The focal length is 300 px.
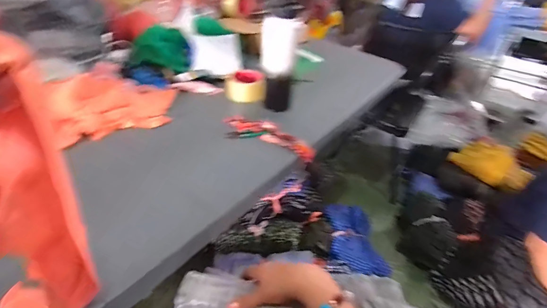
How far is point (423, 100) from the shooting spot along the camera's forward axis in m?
1.51

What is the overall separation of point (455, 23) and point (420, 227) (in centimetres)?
104.5

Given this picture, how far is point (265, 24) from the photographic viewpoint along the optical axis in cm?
65.4

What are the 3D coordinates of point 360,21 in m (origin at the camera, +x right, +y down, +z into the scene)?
(0.704, -1.070, 2.405)

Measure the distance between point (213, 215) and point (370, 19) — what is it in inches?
92.99

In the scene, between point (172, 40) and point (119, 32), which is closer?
point (172, 40)

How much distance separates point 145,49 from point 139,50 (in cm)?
1.7

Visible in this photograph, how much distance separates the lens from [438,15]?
1.51 m

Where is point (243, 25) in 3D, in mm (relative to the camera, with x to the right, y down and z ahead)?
(-119, -509, 1178)

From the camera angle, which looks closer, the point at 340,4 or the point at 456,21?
the point at 456,21

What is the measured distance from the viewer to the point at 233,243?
1.16 meters

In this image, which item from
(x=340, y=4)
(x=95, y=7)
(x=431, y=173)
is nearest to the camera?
(x=95, y=7)

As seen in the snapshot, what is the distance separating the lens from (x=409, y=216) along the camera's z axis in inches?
53.95

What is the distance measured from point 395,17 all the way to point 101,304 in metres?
1.89

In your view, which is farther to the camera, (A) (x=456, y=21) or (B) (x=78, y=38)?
(A) (x=456, y=21)

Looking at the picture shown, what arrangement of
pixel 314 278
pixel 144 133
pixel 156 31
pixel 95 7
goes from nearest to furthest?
pixel 314 278, pixel 144 133, pixel 156 31, pixel 95 7

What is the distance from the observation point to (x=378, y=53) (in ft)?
5.25

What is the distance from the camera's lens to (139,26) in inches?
43.17

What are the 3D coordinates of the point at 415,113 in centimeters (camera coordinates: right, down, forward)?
(73.3, -21.1, 153.8)

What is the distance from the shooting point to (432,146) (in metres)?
1.65

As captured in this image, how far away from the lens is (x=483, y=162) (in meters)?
1.45

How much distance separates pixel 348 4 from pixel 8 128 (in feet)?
8.50

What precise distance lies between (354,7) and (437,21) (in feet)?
3.35
